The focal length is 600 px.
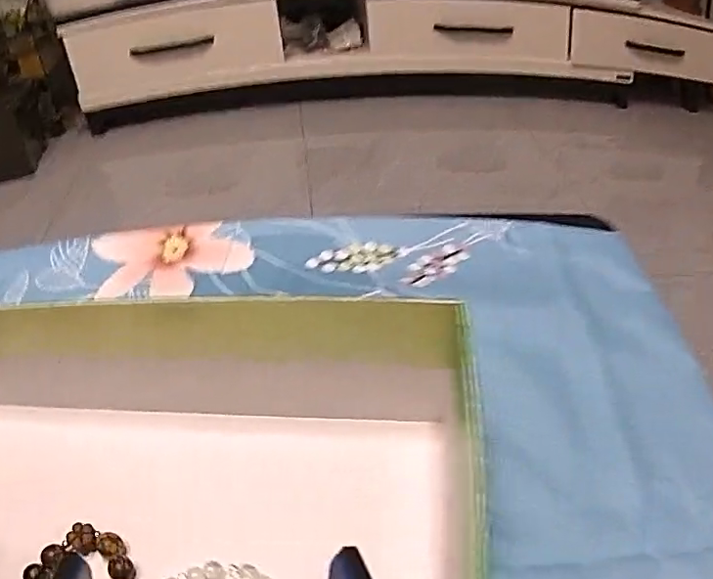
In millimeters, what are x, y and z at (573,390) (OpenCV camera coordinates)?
(113, 46, 294)

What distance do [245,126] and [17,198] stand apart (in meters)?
0.657

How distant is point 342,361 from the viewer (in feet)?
0.812

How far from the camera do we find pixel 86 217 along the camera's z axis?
1.326 meters

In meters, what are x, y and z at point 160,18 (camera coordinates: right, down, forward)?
(-0.479, -0.763, 1.470)

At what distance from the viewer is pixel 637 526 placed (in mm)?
233

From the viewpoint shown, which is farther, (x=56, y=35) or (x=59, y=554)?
(x=56, y=35)

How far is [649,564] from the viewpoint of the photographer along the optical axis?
0.218 m

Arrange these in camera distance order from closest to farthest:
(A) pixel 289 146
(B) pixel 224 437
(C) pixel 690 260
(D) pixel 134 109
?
(B) pixel 224 437 < (C) pixel 690 260 < (A) pixel 289 146 < (D) pixel 134 109

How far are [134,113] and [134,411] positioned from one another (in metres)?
1.639

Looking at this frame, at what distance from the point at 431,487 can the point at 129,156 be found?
4.989 feet

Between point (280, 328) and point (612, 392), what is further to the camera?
point (612, 392)

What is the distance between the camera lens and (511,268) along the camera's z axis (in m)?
0.372

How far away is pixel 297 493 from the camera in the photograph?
243 millimetres

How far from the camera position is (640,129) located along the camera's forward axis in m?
1.698

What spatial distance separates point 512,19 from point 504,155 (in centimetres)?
45.7

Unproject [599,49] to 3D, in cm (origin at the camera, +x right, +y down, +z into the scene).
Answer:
(76.9, -75.3, 164.6)

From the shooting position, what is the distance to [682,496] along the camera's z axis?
24.4 cm

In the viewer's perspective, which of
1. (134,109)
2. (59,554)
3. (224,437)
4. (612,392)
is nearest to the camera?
(59,554)

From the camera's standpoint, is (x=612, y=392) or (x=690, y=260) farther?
(x=690, y=260)

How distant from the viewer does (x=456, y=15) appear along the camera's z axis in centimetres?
157.1

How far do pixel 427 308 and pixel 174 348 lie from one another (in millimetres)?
107

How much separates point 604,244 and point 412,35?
138.7cm
